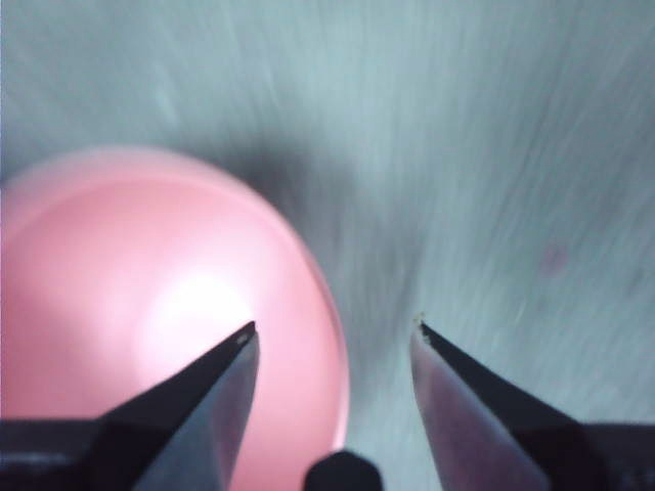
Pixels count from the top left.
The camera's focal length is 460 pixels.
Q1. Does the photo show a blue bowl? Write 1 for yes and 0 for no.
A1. 0

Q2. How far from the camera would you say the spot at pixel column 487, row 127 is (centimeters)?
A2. 22.6 cm

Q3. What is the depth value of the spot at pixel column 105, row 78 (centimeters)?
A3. 23.9 cm

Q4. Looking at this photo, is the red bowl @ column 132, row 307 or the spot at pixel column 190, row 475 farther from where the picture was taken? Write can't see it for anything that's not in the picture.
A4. the red bowl @ column 132, row 307

